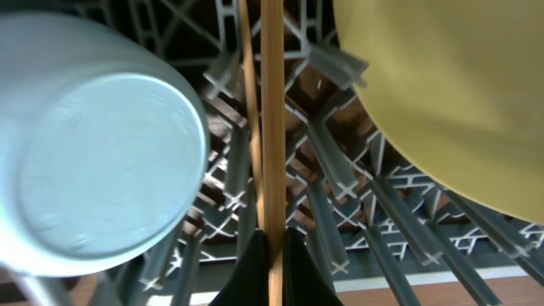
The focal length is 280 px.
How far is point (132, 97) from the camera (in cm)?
10.8
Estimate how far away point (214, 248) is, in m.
0.261
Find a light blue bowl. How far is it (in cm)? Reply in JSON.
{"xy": [101, 161], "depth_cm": 10.6}
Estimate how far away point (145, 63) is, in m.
0.113
